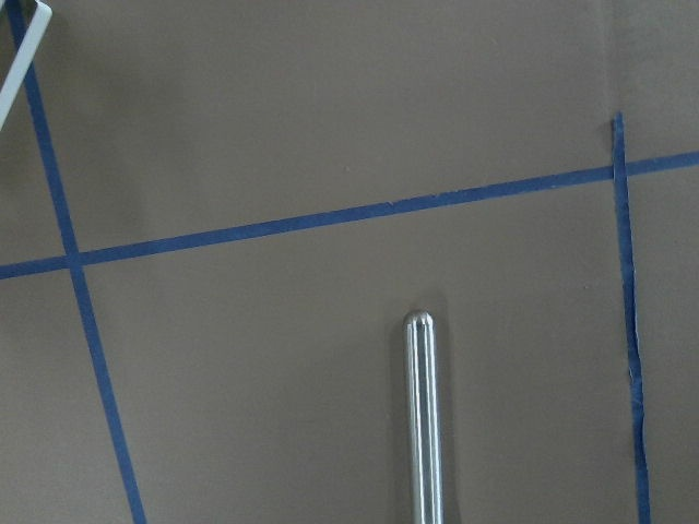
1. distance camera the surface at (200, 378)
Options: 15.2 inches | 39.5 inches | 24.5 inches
15.2 inches
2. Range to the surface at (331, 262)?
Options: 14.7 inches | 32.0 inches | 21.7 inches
14.7 inches
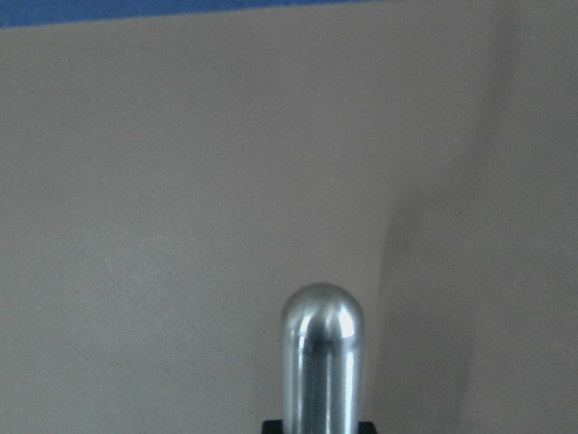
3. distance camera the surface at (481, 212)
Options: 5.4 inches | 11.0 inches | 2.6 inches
5.4 inches
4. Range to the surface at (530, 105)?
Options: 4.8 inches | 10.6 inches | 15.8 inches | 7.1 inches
4.8 inches
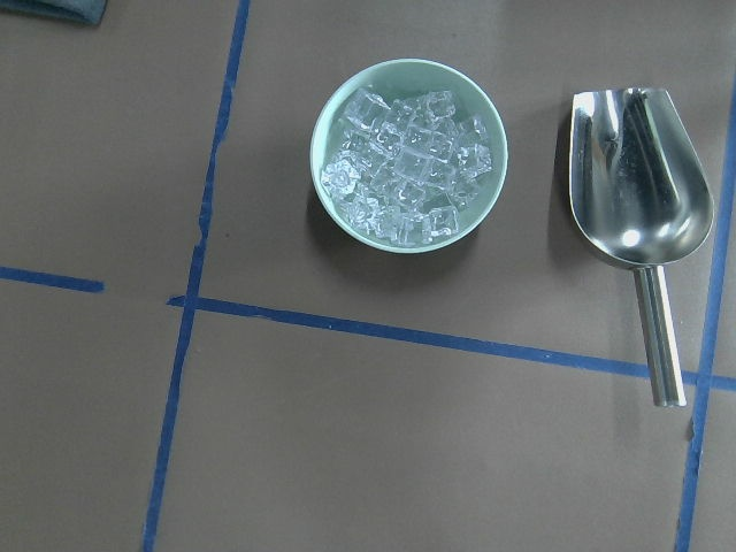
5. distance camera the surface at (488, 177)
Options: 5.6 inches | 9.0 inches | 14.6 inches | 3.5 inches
14.6 inches
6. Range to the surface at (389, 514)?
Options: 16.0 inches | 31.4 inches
16.0 inches
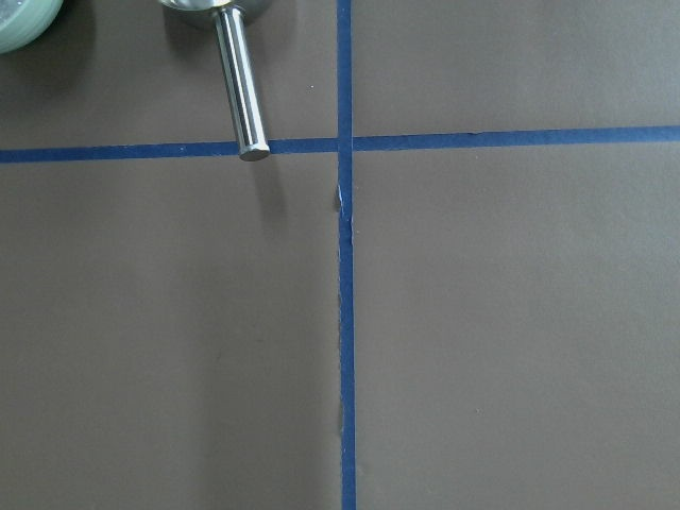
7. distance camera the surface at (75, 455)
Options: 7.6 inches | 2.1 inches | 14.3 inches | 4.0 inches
14.3 inches
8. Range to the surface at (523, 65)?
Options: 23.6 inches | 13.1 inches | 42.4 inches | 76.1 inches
13.1 inches
